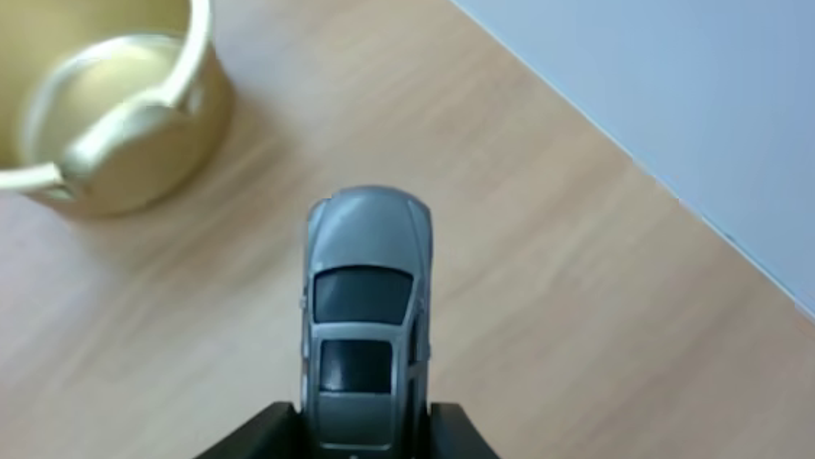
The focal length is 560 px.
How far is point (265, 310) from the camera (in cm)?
28.5
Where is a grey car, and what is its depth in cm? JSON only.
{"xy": [371, 238], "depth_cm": 11.0}
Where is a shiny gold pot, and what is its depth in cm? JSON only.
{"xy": [97, 97], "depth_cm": 33.4}
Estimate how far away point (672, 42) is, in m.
0.252
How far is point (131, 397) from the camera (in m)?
0.275
